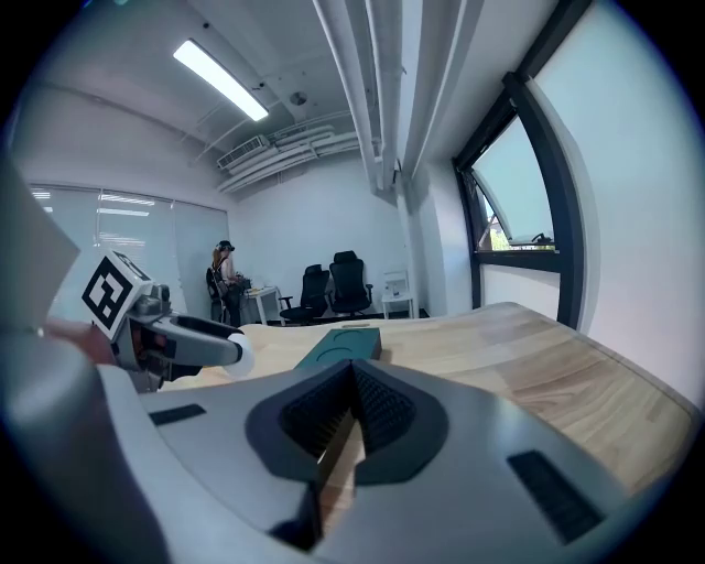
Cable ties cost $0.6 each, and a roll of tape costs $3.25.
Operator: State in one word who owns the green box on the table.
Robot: Unknown
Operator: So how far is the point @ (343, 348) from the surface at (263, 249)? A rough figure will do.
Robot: Close to 3.0 m.
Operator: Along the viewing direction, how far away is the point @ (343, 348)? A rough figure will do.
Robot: About 0.4 m.
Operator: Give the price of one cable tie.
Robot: $0.6 each
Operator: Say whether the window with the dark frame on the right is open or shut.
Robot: The window is tilted open.
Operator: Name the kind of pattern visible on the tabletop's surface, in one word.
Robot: Woodgrain
